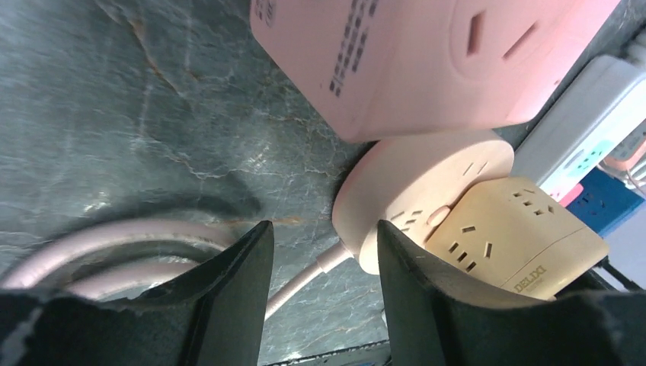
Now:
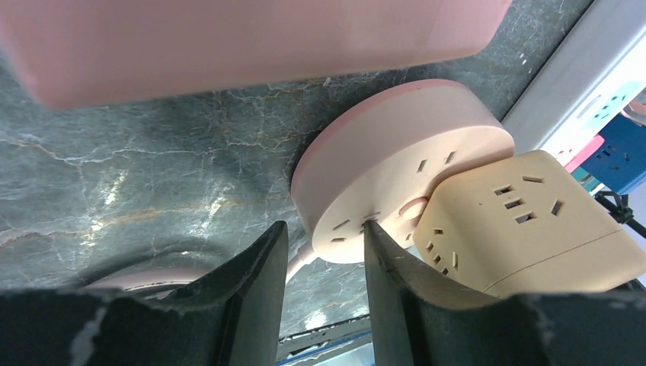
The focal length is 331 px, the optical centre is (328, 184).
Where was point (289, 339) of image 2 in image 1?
[296, 363]
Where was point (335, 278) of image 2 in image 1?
[348, 301]
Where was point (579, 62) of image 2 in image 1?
[566, 123]
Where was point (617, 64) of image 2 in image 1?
[595, 127]
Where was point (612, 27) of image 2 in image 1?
[590, 99]
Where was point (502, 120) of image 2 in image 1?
hidden
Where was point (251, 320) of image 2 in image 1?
on the gripper
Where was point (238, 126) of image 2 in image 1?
[316, 157]
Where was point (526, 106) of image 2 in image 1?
[523, 155]
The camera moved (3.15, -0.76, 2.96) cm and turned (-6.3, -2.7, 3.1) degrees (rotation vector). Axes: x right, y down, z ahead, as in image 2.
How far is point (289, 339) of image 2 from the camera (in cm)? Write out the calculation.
In image 1: (296, 363)
Lens distortion: small
With the camera's turn undone = (296, 363) rotated by (6.3, 2.7, -3.1) degrees = (321, 319)
Parallax in x = 321 − 289 = 32 px
Pixels from centre = 321 − 328 = -7 px
Depth = (focal length × move right − pixels from centre × move ahead) / parallax = (331 × 3.15 − (-7) × 2.96) / 32 = (1042.65 − (-20.72)) / 32 = 1063.37 / 32 = 33.2 cm
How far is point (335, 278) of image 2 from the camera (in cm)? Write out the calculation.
In image 1: (348, 301)
Lens distortion: small
With the camera's turn undone = (348, 301) rotated by (6.3, 2.7, -3.1) degrees = (368, 260)
Parallax in x = 368 − 335 = 33 px
Pixels from centre = 368 − 328 = 40 px
Depth = (focal length × move right − pixels from centre × move ahead) / parallax = (331 × 3.15 − 40 × 2.96) / 33 = (1042.65 − 118.4) / 33 = 924.25 / 33 = 28.0 cm
